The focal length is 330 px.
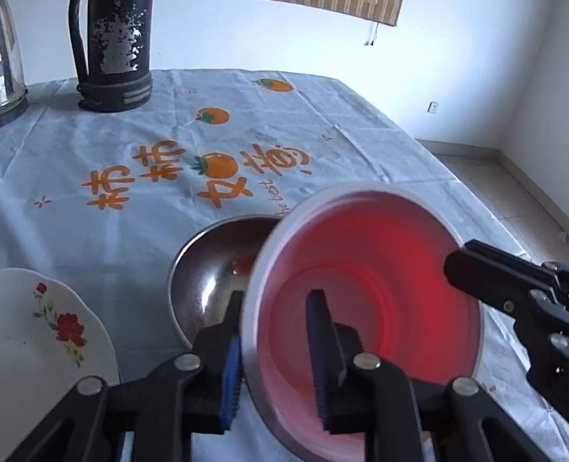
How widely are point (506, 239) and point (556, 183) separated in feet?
9.64

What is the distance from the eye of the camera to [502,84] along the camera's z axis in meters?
2.29

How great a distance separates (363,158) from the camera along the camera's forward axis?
18.28 inches

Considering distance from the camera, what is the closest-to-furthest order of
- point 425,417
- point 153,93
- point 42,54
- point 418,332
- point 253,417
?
point 425,417
point 418,332
point 253,417
point 153,93
point 42,54

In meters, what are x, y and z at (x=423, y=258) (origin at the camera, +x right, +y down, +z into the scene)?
(0.068, 0.014, 0.148)

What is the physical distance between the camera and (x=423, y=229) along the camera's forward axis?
142 millimetres

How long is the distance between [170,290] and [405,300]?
0.13 metres

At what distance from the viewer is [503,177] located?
263.5cm

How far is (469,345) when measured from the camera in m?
0.13

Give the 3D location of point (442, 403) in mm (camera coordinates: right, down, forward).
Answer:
(40, 44, 66)

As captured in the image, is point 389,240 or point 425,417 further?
point 389,240

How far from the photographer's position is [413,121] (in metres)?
2.33

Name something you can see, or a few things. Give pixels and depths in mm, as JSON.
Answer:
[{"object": "steel bowl", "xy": [209, 275], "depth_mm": 210}, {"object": "tall black thermos flask", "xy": [118, 15], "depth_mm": 347}]

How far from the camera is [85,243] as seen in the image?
10.06 inches

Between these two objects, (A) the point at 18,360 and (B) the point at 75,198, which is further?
(B) the point at 75,198

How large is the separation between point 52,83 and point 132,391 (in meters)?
0.74

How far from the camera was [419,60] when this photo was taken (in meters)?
1.96

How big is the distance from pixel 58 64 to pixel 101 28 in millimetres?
1468
